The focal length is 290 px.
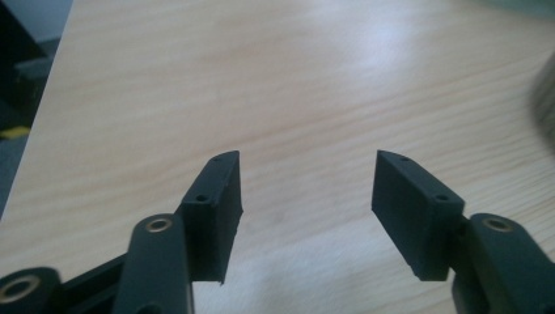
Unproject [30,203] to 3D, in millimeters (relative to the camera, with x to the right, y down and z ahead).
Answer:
(-162, 30, 184)

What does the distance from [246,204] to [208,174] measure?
0.088 meters

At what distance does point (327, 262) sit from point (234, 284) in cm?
5.0

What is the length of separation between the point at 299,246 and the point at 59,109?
0.745 ft

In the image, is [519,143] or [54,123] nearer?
[519,143]

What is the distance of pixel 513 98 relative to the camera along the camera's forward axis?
20.0 cm

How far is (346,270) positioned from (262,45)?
0.668ft

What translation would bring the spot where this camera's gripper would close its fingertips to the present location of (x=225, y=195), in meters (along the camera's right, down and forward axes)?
(-0.024, 0.003, -0.032)

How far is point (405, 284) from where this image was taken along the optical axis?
140 millimetres

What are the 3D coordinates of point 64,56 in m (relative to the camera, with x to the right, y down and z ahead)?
(-0.212, -0.100, 0.281)

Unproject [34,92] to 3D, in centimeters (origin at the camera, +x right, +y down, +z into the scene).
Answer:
(-107.3, -28.7, 124.3)

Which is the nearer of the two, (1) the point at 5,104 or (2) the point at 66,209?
(2) the point at 66,209

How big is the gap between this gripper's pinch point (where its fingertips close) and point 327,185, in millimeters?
65

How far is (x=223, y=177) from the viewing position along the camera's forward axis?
0.085 m

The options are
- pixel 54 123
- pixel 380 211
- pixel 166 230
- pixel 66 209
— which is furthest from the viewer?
pixel 54 123

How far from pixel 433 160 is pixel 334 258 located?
9.0 cm

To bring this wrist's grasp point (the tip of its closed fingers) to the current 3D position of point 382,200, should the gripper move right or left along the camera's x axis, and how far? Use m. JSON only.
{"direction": "right", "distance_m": 0.028}

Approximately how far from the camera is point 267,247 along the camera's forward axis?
156mm

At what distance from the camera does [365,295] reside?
13.9 centimetres

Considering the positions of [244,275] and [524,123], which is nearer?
[244,275]

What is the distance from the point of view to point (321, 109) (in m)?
0.209

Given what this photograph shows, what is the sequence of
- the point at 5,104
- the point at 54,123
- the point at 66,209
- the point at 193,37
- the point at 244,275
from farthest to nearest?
the point at 5,104
the point at 193,37
the point at 54,123
the point at 66,209
the point at 244,275

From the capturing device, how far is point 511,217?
15.4cm

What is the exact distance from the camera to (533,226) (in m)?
0.151

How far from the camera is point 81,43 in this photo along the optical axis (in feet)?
0.960

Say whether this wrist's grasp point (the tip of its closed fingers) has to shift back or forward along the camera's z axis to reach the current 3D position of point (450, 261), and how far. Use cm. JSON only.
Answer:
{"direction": "back", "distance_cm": 3.9}

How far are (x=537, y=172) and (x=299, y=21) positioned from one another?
0.733ft
